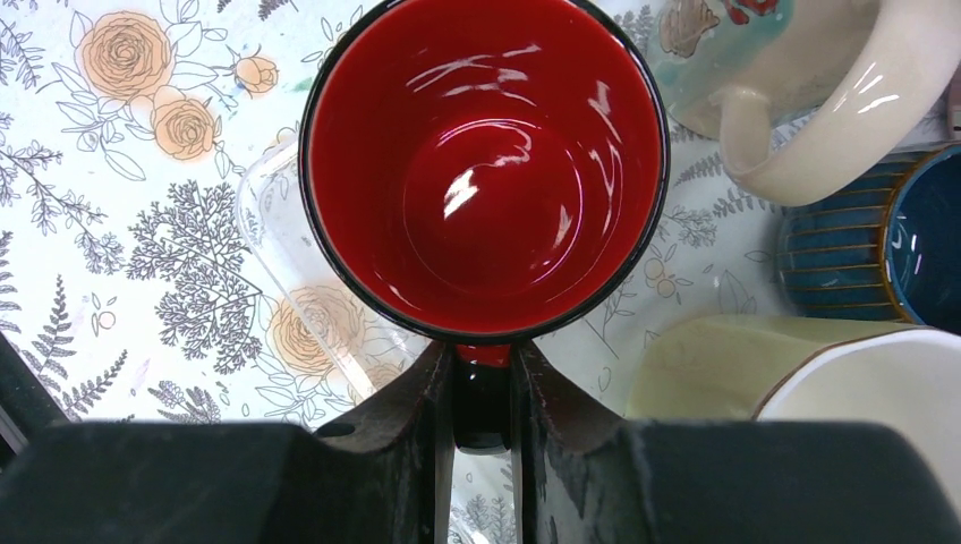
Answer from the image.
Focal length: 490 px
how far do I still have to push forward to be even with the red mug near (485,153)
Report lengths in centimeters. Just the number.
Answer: 4.7
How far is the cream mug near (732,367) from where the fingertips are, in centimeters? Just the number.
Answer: 7.0
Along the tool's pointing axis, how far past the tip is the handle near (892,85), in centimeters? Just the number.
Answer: 1.1
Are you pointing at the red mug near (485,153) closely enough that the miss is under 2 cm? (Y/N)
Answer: N
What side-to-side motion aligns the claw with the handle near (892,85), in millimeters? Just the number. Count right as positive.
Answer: +84
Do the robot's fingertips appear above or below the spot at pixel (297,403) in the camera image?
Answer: above
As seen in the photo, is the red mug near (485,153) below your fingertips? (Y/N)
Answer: N
